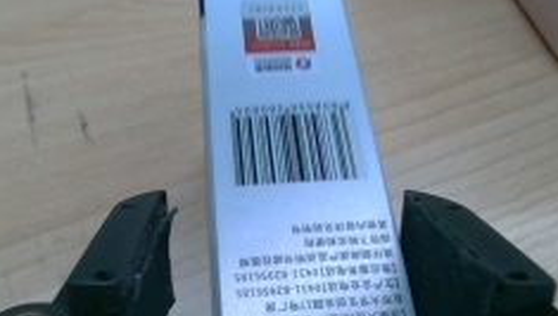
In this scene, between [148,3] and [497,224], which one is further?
[148,3]

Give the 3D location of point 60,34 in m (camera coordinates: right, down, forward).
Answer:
(-0.102, -0.058, 0.237)

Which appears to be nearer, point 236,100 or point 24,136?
point 236,100

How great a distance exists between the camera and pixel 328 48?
0.130 metres

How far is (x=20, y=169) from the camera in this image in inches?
7.82

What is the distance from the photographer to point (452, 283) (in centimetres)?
8.2

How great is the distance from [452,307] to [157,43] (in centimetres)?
19.2

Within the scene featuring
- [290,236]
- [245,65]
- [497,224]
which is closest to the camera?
[290,236]

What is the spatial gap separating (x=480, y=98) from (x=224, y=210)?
166 mm

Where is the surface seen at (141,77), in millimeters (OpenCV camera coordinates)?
(-61, -35, 227)

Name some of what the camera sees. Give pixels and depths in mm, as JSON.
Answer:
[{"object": "slim silver carton", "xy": [293, 262], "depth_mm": 101}]

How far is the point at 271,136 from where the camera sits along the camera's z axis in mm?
116

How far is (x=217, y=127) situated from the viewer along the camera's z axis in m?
0.116

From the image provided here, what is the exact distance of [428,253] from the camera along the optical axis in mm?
89

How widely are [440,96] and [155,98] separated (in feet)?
0.400

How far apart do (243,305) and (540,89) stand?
19.2cm

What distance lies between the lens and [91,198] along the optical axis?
0.194 m

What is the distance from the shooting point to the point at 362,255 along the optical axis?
90mm
